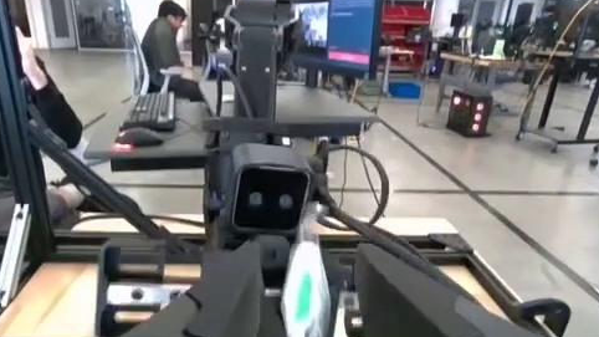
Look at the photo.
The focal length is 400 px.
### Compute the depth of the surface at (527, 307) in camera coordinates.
57.7 centimeters

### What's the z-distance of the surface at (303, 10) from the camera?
109.1 centimeters

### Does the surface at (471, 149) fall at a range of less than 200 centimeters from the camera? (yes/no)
no

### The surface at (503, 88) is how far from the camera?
564.8 centimeters

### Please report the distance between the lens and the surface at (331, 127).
112.3 centimeters

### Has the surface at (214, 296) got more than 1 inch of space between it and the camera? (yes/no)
yes

